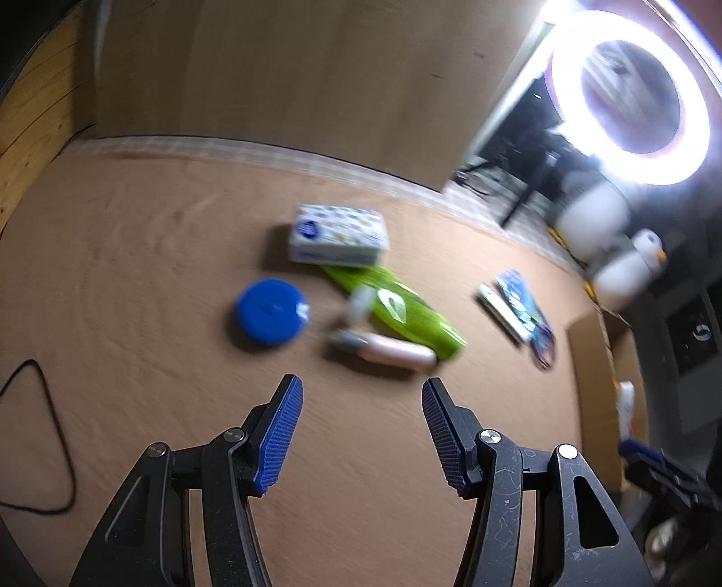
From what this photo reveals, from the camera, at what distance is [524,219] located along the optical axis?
450mm

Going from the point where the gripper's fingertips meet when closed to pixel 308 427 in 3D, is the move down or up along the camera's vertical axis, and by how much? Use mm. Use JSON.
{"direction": "down", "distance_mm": 47}

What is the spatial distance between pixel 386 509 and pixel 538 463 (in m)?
0.141

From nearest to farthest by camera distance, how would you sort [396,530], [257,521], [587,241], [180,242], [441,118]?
[257,521]
[396,530]
[180,242]
[441,118]
[587,241]

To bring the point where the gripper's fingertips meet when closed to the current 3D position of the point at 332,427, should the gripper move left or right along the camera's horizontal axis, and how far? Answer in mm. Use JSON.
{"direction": "left", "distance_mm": 20}

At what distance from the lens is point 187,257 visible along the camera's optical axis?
0.196 metres

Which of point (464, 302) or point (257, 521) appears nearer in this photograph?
point (257, 521)

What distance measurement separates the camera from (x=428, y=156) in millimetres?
324

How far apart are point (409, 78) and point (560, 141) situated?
10.60 inches

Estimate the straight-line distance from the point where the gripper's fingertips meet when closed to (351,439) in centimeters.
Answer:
7.6

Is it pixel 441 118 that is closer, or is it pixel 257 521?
pixel 257 521

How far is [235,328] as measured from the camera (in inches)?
7.37

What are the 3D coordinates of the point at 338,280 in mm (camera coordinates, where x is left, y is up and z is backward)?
(20, 23, -229)

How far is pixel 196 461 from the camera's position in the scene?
0.215 feet

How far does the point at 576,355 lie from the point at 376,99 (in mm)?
428

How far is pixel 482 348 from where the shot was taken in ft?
0.845

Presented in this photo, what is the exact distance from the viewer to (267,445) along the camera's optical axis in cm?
7.6

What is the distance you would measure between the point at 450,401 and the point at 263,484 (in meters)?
0.073

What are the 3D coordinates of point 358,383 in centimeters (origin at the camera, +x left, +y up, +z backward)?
(0.3, -5.6, -20.1)

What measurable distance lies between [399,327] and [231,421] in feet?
0.475

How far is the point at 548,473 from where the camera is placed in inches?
2.34

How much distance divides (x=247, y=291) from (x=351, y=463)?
5.61 inches

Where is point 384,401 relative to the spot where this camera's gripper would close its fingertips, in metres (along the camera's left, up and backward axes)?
(-0.017, -0.035, -0.070)

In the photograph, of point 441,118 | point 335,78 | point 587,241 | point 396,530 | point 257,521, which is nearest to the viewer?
point 257,521

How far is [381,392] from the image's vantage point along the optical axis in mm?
203

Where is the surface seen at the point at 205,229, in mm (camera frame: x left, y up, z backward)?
(141, 70, -213)

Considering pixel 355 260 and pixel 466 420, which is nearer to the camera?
pixel 466 420
